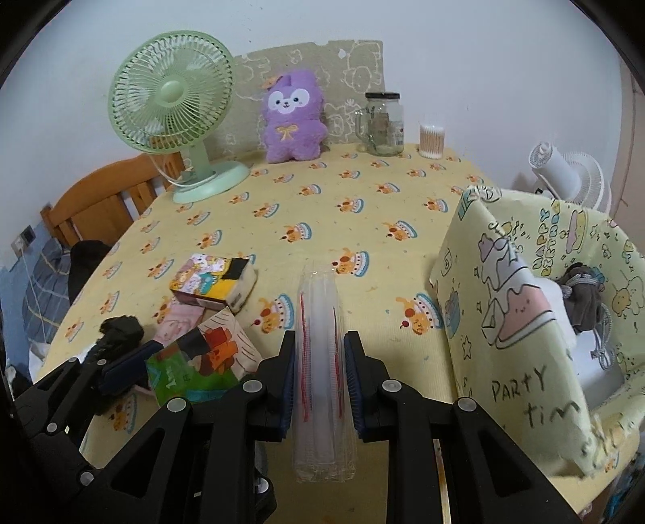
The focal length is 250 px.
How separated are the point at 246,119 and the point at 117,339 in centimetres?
58.0

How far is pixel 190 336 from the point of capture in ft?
0.433

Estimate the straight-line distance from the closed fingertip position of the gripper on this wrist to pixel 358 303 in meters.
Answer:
0.080

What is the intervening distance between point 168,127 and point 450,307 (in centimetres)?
42.6

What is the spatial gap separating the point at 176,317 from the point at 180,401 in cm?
15.8

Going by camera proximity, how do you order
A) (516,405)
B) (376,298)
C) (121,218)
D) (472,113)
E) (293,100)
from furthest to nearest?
(121,218) → (472,113) → (293,100) → (376,298) → (516,405)

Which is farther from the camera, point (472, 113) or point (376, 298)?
point (472, 113)

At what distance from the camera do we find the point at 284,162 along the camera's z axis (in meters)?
0.493

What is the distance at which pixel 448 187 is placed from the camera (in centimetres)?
34.3

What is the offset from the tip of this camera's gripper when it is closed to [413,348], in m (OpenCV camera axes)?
(0.066, 0.015, 0.036)

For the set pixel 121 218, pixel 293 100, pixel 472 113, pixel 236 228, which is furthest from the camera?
pixel 121 218

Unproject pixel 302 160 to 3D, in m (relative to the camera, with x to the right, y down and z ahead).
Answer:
(-0.038, -0.246, 0.486)

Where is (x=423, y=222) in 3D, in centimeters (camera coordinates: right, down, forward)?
(12.3, -6.5, 27.7)

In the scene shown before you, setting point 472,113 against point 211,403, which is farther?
point 472,113

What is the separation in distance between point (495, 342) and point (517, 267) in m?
0.035

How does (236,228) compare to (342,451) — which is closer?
(342,451)

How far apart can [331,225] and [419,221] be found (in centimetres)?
10.7

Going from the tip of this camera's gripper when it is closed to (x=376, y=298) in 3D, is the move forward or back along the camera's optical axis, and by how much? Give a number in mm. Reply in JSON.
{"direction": "forward", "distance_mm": 73}

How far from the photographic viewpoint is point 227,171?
1.470ft

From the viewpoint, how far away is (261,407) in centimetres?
7.2

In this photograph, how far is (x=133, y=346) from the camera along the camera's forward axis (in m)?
0.159

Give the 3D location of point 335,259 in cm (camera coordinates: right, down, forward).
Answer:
(1.5, -1.7, 24.4)

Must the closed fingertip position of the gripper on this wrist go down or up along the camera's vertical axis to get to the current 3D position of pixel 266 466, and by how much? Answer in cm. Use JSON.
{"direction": "down", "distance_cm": 7.8}

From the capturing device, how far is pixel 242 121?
51.8 cm

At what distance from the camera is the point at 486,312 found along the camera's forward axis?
9.8 centimetres

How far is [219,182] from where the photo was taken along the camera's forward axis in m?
0.423

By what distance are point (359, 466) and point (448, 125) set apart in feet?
2.303
